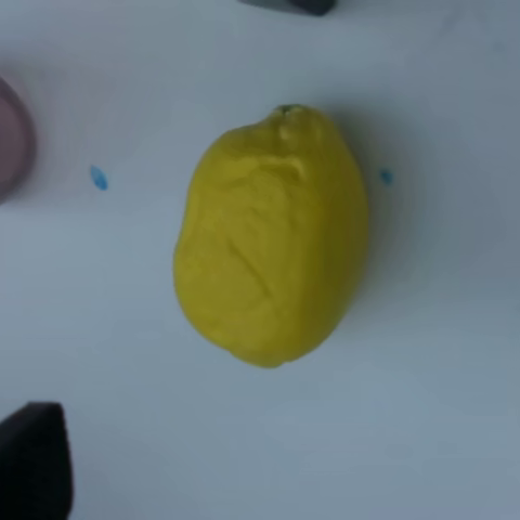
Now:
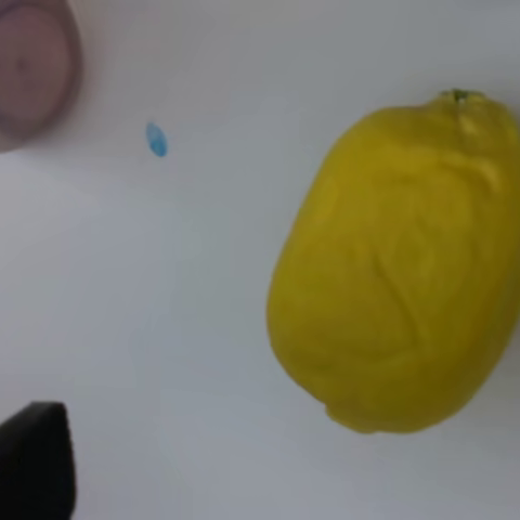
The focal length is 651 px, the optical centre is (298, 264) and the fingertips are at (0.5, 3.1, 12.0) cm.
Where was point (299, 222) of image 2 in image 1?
[185, 225]
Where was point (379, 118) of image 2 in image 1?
[222, 140]
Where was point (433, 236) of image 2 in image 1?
[263, 218]
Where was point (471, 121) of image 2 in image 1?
[286, 130]
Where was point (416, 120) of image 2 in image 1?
[246, 137]
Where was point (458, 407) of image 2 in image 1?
[327, 334]
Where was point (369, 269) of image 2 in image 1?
[227, 249]
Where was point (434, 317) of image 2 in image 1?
[276, 274]
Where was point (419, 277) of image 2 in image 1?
[260, 249]
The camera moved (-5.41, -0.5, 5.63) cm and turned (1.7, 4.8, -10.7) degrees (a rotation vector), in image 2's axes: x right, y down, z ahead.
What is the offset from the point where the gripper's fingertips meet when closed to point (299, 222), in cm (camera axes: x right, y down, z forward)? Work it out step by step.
Match in image 1: (185, 225)
Lens distortion: small
Without the rotation = (185, 225) rotated by (-1.7, -4.8, 10.7) degrees = (136, 218)
Disparity in x = 136 - 299 = -163 px
Pixels from centre = 136 - 298 = -162 px
Depth = (focal length × move right - pixels from centre × move ahead) / disparity = (651 × (-5.41) - (-162) × 5.63) / (-163) = (-3521.91 - (-912.06)) / (-163) = -2609.85 / (-163) = 16.0 cm
Right of the camera = (x - centre x) × depth / focal length = (299 - 298) × 16.0 / 651 = 0.0 cm
Down from the camera = (y - centre y) × depth / focal length = (222 - 264) × 16.0 / 651 = -1.0 cm
From the fingertips = (right, down, depth) - fingertips = (0.0, -1.0, 16.0) - (0.5, 3.1, 12.0) = (-0.5, -4.1, 4.0) cm
Between the fingers? no
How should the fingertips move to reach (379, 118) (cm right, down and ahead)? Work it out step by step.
Match in image 1: (222, 140)
Lens distortion: small
Without the rotation = (222, 140) rotated by (-1.7, -4.8, 10.7) degrees = (190, 141)
Disparity in x = 190 - 379 = -189 px
Pixels from centre = 190 - 298 = -108 px
Depth = (focal length × move right - pixels from centre × move ahead) / disparity = (651 × (-5.41) - (-108) × 5.63) / (-189) = (-3521.91 - (-608.04)) / (-189) = -2913.87 / (-189) = 15.4 cm
Right of the camera = (x - centre x) × depth / focal length = (379 - 298) × 15.4 / 651 = 1.9 cm
Down from the camera = (y - centre y) × depth / focal length = (118 - 264) × 15.4 / 651 = -3.5 cm
From the fingertips = (right, down, depth) - fingertips = (1.9, -3.5, 15.4) - (0.5, 3.1, 12.0) = (1.4, -6.6, 3.4) cm
Between the fingers? no
